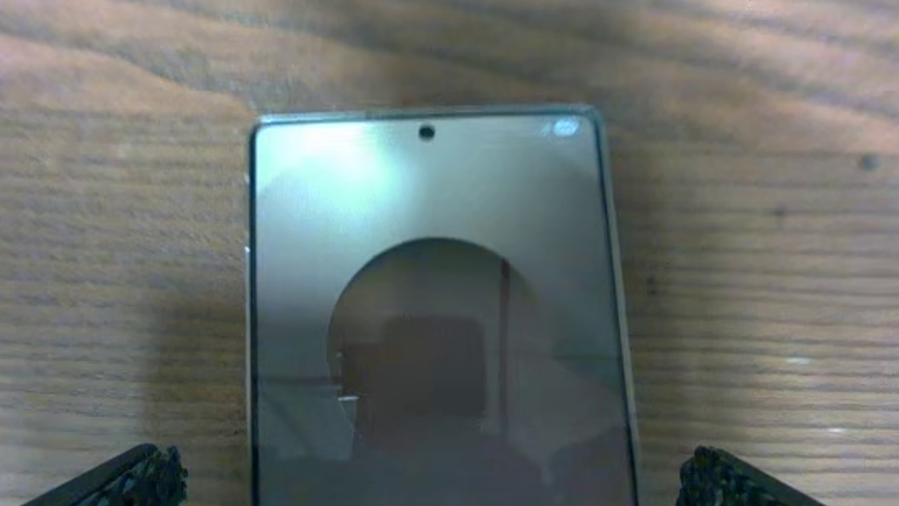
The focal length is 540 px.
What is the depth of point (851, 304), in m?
0.127
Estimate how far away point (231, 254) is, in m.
0.117
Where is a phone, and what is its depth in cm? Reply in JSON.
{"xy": [441, 414], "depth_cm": 10.7}
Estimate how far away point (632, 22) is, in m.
0.134
